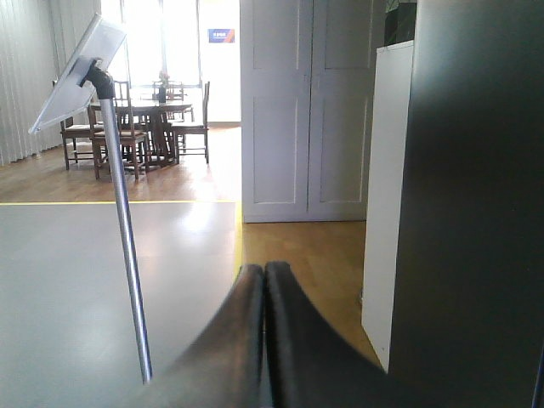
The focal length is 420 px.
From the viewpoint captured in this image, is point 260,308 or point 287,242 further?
point 287,242

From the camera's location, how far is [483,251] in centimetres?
70.6

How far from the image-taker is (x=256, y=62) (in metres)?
2.47

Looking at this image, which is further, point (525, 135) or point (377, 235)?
point (377, 235)

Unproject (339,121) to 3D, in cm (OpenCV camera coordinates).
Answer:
(48.2, -39.2, 257.7)

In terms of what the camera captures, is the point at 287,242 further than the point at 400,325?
Yes

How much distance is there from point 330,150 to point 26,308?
1823mm

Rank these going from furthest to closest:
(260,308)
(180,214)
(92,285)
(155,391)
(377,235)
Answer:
(180,214), (92,285), (377,235), (260,308), (155,391)

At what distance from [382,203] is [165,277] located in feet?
3.99

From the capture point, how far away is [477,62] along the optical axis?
718 mm

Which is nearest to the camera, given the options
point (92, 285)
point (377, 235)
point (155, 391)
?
point (155, 391)

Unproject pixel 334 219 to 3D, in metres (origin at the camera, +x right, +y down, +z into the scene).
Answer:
(0.480, 0.226, 2.740)

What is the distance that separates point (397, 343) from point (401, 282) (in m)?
0.22

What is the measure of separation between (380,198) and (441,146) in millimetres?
683

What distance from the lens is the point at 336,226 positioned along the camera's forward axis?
2.67 metres

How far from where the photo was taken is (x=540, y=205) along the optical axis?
1.855 feet

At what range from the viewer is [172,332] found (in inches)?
67.91

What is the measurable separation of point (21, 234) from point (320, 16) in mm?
2392

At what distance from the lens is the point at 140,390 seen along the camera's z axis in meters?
0.06

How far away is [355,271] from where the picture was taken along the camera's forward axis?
2.08 metres

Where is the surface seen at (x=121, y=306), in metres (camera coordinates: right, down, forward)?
(-0.629, 0.548, 1.911)

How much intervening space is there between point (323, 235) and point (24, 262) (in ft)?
5.69

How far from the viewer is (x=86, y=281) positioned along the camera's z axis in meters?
2.15
